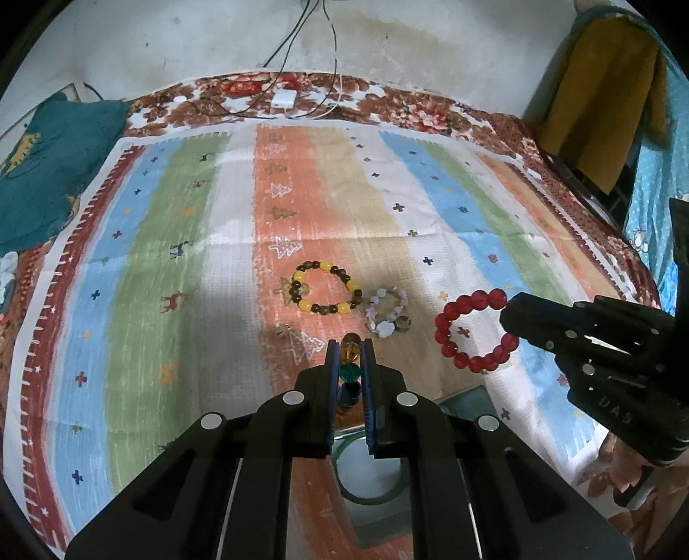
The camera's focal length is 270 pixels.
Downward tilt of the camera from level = 52 deg
